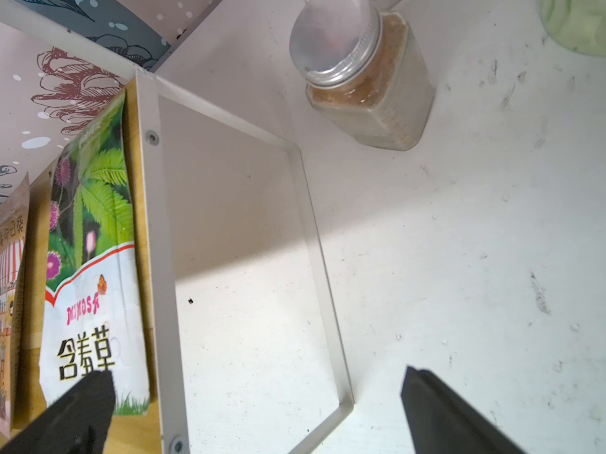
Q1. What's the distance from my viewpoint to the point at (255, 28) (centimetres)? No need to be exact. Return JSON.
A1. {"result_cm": 32}

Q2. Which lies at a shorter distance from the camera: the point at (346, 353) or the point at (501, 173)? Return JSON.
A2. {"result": "point at (501, 173)"}

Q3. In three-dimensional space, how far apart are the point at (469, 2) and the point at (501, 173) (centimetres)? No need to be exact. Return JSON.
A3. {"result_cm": 11}

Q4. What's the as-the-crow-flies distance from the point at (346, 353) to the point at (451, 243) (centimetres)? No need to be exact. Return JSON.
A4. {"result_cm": 11}

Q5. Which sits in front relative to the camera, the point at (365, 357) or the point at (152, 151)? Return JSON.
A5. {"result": "point at (152, 151)"}

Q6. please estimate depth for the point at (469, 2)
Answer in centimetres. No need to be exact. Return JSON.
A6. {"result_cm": 22}

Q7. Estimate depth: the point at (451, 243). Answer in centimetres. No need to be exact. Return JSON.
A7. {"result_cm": 22}

